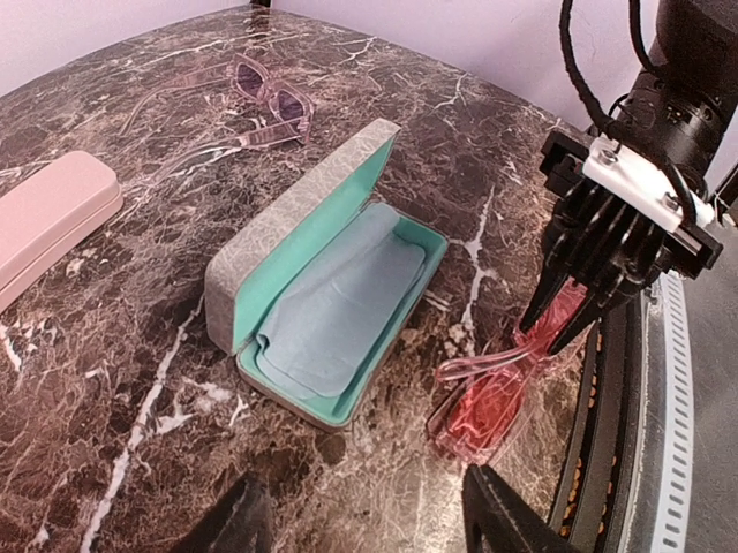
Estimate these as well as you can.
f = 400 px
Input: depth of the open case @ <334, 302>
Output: about 236 mm
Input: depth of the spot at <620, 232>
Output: about 98 mm
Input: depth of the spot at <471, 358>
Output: about 235 mm
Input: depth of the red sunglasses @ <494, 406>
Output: about 217 mm
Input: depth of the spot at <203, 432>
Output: about 177 mm
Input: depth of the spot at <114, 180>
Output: about 235 mm
